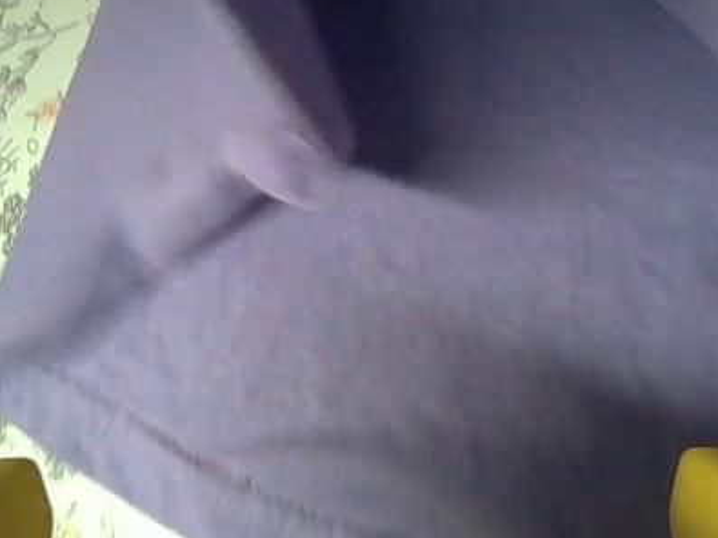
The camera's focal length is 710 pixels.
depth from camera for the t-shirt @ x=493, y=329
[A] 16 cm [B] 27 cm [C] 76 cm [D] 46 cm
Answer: [A] 16 cm
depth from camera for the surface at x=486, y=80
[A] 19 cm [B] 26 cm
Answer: [A] 19 cm
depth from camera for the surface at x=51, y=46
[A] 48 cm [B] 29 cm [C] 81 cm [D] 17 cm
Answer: [B] 29 cm
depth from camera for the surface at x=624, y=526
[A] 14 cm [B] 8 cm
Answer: [A] 14 cm
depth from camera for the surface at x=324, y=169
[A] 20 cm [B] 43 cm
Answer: [A] 20 cm
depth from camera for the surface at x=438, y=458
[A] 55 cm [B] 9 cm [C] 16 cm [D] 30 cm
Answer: [C] 16 cm
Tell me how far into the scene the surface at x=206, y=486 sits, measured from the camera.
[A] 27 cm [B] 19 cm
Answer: [B] 19 cm
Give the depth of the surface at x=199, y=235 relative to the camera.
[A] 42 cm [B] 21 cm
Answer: [B] 21 cm
